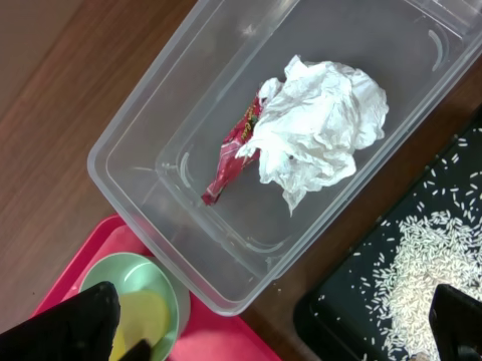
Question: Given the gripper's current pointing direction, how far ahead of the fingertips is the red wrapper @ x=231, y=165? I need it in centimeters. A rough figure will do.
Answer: 23

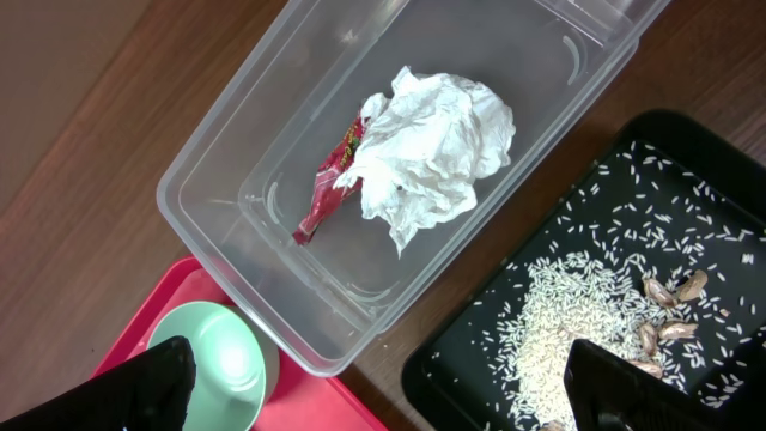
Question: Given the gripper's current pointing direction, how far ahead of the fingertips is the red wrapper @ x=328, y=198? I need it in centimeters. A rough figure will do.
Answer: 23

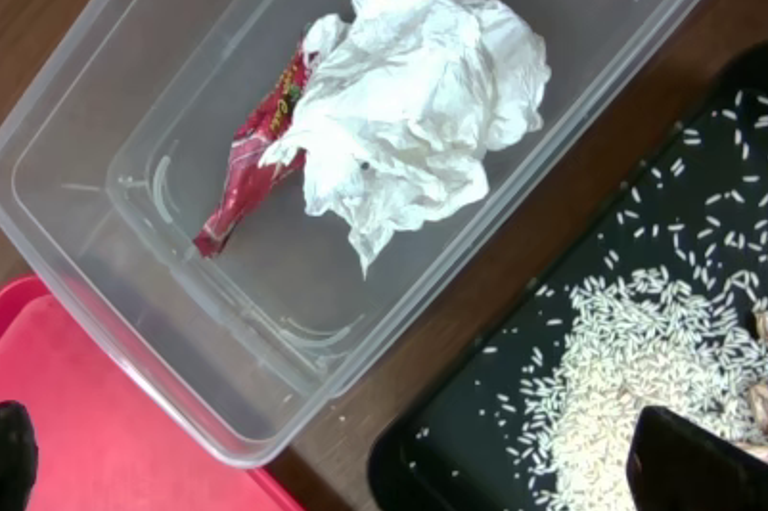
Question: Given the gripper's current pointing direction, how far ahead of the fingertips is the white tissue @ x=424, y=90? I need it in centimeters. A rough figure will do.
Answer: 22

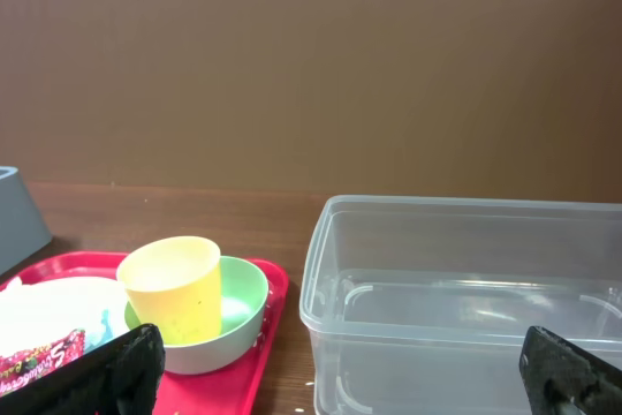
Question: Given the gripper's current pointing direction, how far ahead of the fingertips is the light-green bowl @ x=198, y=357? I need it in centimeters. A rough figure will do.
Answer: 14

